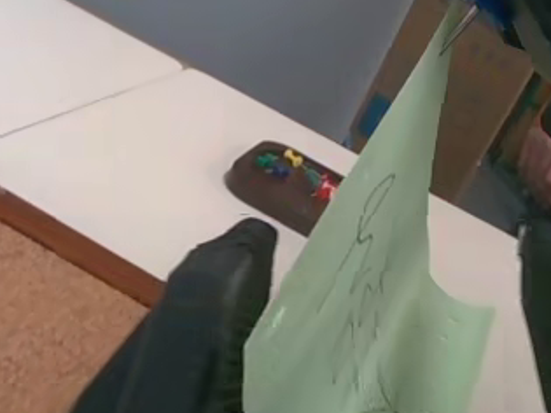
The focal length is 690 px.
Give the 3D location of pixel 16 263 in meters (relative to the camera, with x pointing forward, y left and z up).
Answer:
(0.278, 0.100, -0.022)

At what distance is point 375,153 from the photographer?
0.094 m

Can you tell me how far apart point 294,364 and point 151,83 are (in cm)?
46.9

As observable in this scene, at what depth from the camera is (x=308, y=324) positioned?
0.290 ft

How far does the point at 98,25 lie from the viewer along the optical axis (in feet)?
1.959

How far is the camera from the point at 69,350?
250 mm

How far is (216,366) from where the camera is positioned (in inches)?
2.64

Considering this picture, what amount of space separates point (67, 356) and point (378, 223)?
17.6cm

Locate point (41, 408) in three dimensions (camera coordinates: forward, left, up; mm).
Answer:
(223, 73, -63)

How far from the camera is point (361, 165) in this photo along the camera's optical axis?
3.61 inches

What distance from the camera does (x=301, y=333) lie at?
87 mm

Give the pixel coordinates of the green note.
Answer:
[371,380]

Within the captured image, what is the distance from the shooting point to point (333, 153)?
57.1 centimetres
